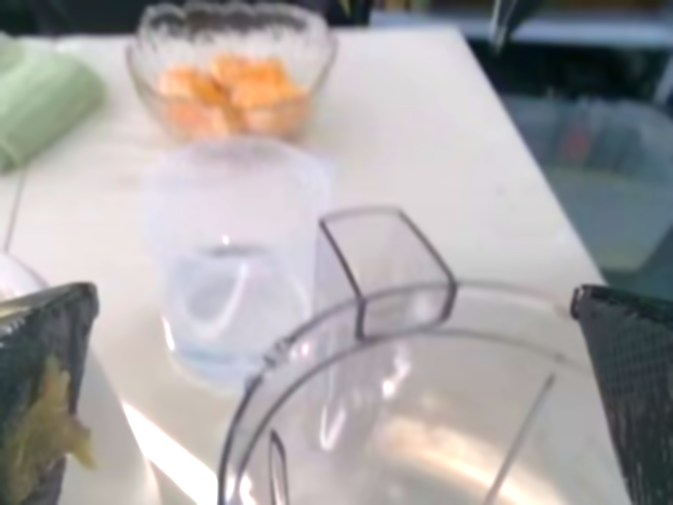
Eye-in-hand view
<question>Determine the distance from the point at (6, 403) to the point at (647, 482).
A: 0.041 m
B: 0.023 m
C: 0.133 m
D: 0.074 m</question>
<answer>D</answer>
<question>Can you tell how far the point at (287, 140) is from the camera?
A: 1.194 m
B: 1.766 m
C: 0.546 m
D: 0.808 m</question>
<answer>C</answer>
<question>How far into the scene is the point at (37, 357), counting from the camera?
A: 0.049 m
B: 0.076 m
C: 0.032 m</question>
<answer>B</answer>
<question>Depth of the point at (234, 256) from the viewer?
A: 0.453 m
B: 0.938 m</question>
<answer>A</answer>
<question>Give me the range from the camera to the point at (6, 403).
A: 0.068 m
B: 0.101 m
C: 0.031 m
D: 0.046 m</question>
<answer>A</answer>
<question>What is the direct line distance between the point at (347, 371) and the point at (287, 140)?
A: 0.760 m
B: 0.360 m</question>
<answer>B</answer>
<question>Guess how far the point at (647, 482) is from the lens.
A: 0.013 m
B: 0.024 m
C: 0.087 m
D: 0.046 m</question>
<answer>C</answer>
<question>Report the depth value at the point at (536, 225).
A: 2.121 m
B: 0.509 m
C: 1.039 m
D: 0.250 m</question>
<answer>B</answer>
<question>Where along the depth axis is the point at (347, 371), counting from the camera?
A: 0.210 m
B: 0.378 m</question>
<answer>A</answer>
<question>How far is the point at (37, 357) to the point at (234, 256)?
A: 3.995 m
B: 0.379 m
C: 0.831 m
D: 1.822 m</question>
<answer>B</answer>
